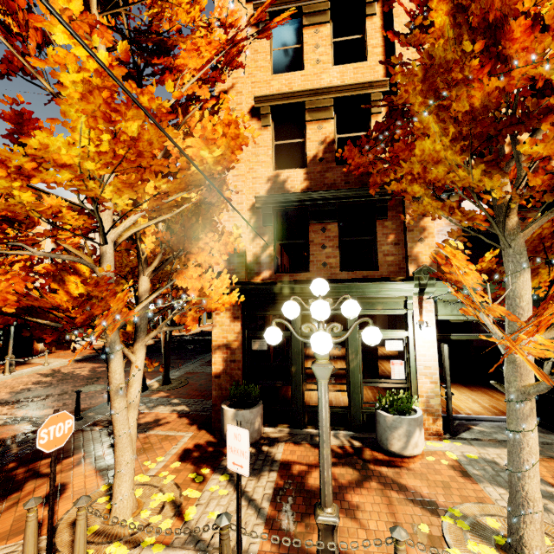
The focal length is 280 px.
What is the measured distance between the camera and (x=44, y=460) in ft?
20.5

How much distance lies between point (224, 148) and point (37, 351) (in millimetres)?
24256

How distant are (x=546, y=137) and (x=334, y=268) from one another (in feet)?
16.5

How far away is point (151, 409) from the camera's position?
9055 mm

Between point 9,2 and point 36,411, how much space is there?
446 inches

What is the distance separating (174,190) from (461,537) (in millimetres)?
6266

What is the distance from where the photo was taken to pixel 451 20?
3.15 meters

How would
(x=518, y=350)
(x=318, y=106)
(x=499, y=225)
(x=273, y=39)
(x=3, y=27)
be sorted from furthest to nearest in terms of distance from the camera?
(x=273, y=39), (x=318, y=106), (x=499, y=225), (x=3, y=27), (x=518, y=350)

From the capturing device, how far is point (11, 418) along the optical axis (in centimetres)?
882

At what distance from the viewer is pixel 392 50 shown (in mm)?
7820

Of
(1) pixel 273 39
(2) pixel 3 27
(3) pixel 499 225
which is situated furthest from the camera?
(1) pixel 273 39

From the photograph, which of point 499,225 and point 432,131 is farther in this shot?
point 499,225

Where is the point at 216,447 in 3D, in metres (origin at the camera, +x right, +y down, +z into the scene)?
(-1.44, 4.08, 6.64)

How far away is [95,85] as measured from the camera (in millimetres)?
2119

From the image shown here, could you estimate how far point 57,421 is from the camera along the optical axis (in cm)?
359

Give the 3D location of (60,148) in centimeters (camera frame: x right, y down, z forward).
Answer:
(-192, -114, 245)

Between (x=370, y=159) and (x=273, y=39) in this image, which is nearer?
(x=370, y=159)

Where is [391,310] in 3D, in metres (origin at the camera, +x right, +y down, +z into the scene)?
(2.98, 0.87, 7.21)

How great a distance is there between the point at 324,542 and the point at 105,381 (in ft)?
42.9

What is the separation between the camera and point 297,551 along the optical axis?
12.6ft

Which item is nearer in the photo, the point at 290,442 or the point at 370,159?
the point at 370,159

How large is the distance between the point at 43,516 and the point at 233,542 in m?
3.29

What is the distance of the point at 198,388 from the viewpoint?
11.3 meters
